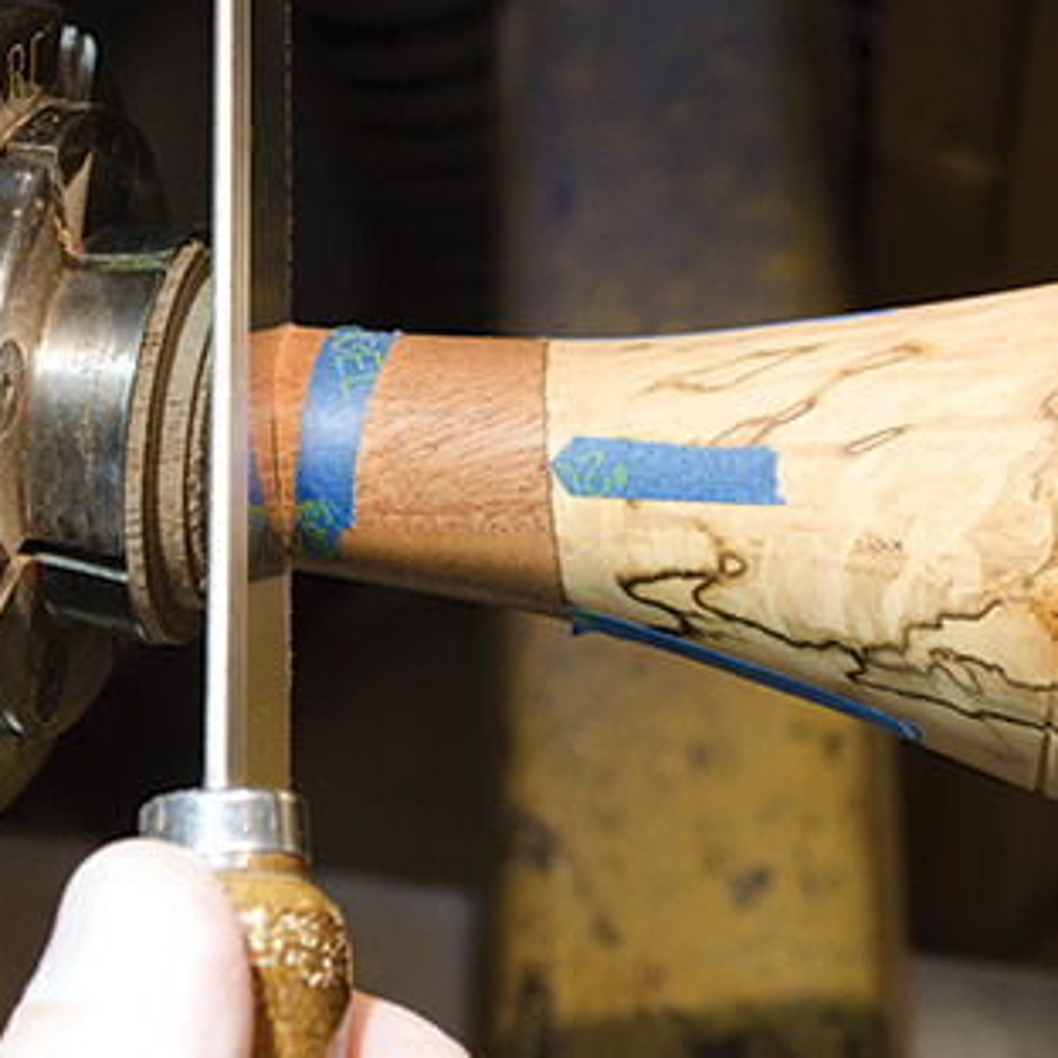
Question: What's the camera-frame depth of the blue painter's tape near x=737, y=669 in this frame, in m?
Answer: About 0.303 m

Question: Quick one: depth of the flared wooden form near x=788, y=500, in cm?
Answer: About 28.1 cm

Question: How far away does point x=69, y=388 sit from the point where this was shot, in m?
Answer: About 0.291 m

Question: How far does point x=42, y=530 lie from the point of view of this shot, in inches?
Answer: About 11.6 in

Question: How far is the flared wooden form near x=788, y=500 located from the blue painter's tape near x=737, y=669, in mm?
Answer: About 31 mm

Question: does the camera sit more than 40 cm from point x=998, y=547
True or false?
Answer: False

